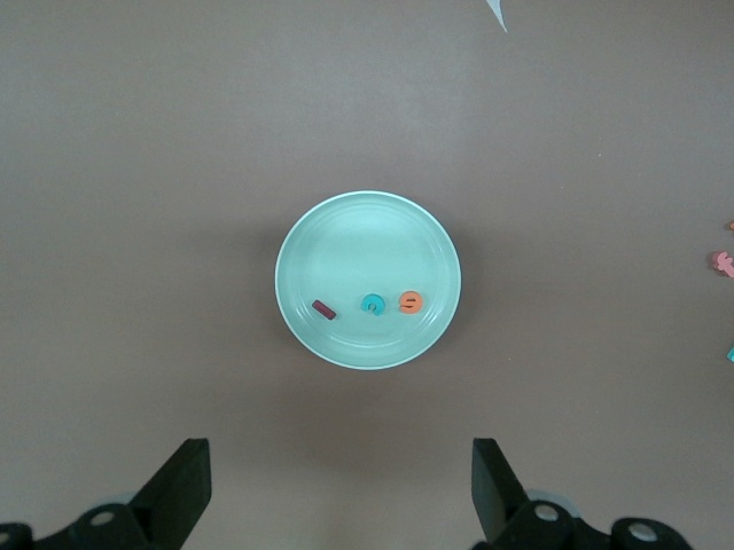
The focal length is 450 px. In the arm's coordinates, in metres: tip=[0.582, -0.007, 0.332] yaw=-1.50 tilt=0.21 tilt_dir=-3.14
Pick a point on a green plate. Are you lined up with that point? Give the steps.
Green plate: pixel (362, 243)
Where the gripper would land: (364, 247)
Gap right in the image ≈ -0.002 m
Gap up in the image ≈ 0.004 m
Image right, in the arm's axes = (cos(yaw), sin(yaw)) = (cos(-1.50), sin(-1.50)) = (0.071, -0.997)
Image up, in the arm's axes = (-sin(yaw), cos(yaw)) = (0.997, 0.071)
Move = gap right × image right + gap up × image up = -0.002 × (0.071, -0.997) + 0.004 × (0.997, 0.071) = (0.004, 0.002) m
Target = tip + move = (0.582, -0.007) + (0.004, 0.002) = (0.586, -0.005) m
Distance to move = √(0.004² + 0.002²) = 0.004 m
Lined up (within 0.02 m)? 0.004 < 0.02, so yes
